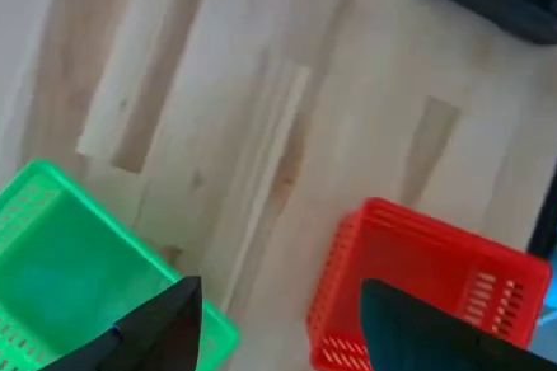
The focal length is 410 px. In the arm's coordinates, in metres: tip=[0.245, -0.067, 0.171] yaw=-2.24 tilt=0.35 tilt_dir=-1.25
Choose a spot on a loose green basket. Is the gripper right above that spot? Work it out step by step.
Loose green basket: pixel (32, 292)
Spot straight below the gripper: (214, 237)
Gap right in the image ~ -0.123 m
Gap up in the image ~ -0.035 m
Image right, in the arm's axes = (cos(yaw), sin(yaw)) = (cos(-2.24), sin(-2.24)) = (-0.620, -0.784)
Image up, in the arm's axes = (-sin(yaw), cos(yaw)) = (0.784, -0.620)
Move = gap right * image right + gap up * image up = -0.123 * (-0.620, -0.784) + (-0.035) * (0.784, -0.620) = (0.049, 0.118) m
New position = tip + move = (0.245, -0.067) + (0.049, 0.118) = (0.294, 0.051) m
Distance to move = sqrt(0.049**2 + 0.118**2) = 0.128 m
Lined up (within 0.02 m)? 0.128 >= 0.02, so no
